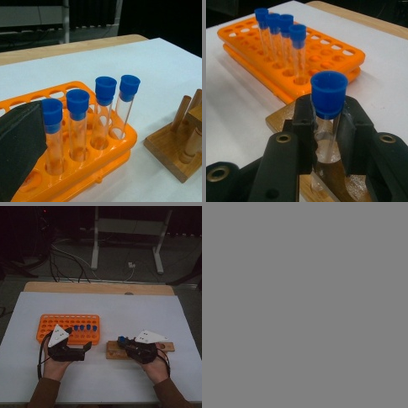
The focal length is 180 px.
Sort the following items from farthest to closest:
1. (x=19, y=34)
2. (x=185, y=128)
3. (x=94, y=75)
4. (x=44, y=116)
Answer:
(x=19, y=34), (x=94, y=75), (x=185, y=128), (x=44, y=116)

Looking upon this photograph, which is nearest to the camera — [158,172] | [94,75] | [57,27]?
[158,172]

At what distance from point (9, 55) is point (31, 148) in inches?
16.47

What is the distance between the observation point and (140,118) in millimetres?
285

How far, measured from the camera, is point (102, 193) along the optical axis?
0.619 ft

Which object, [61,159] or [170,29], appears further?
[170,29]

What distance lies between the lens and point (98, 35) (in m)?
2.302

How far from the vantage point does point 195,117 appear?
0.544 feet

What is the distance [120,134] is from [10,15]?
169.3 centimetres

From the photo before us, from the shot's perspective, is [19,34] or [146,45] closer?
[146,45]

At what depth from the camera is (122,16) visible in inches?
59.70

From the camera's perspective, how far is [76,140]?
14.9 centimetres

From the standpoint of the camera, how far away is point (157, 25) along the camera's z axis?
49.32 inches

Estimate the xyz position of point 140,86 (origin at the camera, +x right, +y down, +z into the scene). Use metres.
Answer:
(0.080, -0.029, 0.357)

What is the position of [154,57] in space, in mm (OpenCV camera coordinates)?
(142, -114, 472)

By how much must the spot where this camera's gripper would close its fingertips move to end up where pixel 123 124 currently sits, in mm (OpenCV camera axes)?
(2, 15, 64)

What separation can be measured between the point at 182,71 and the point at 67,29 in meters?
1.554

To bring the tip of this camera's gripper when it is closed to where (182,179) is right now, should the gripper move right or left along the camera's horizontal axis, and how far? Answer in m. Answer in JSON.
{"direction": "right", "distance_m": 0.074}

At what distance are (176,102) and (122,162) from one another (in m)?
0.185

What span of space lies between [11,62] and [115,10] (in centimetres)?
244.0

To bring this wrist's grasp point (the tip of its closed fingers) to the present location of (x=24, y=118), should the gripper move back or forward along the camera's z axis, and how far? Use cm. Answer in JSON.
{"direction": "back", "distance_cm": 4.0}

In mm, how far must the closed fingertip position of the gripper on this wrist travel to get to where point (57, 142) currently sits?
58

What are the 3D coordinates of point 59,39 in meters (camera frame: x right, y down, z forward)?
(-0.450, -0.669, 2.049)

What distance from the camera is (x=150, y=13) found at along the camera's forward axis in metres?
1.278

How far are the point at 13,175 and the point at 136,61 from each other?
1.362 feet

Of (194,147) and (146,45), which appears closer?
(194,147)

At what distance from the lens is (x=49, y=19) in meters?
1.713
